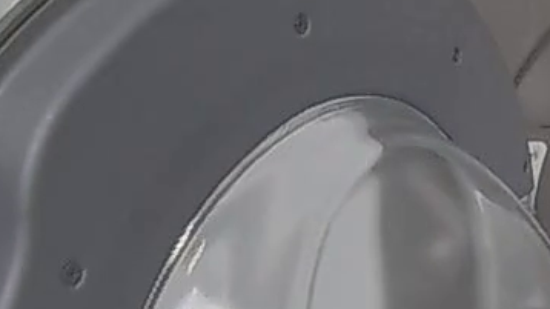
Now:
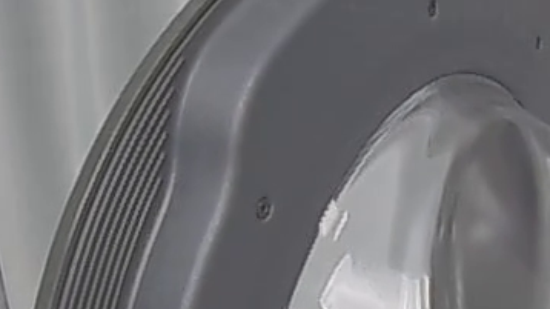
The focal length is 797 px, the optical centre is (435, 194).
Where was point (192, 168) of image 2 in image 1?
out of view
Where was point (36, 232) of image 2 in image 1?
out of view
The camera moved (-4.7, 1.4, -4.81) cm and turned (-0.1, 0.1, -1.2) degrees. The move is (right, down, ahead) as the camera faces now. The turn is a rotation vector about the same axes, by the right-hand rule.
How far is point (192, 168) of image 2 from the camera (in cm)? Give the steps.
Match in image 1: out of view, so can't triangulate
Depth by eye ~ 25.5 cm
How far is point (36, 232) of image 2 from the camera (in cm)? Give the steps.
Match in image 1: out of view, so can't triangulate
Depth by eye ~ 113.1 cm
